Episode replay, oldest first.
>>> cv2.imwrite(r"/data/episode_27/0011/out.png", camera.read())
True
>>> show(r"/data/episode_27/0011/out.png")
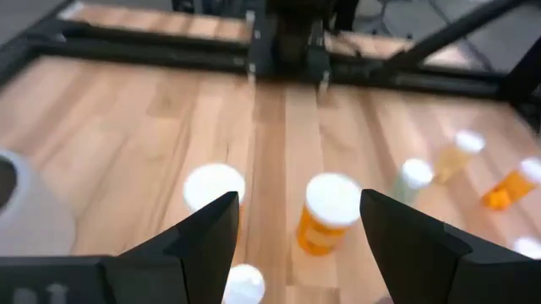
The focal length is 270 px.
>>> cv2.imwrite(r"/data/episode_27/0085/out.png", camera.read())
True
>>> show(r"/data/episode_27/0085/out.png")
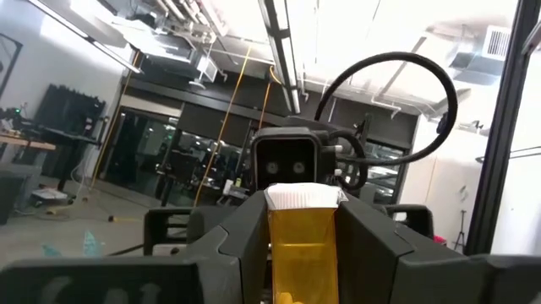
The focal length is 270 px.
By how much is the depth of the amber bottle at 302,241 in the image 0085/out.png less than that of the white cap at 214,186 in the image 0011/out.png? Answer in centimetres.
10.5 centimetres.
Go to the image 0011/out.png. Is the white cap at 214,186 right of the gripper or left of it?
Left.
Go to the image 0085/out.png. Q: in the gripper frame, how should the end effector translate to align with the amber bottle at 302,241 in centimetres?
0.0 centimetres to the right / 0.5 centimetres down.
